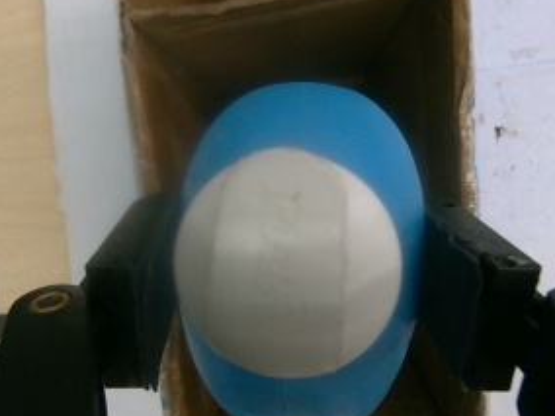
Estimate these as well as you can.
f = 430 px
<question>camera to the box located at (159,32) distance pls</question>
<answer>135 mm</answer>
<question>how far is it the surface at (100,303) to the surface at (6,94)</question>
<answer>326 mm</answer>
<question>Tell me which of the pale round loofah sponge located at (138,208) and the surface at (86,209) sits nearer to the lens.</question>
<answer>There isn't a pale round loofah sponge in this view.</answer>
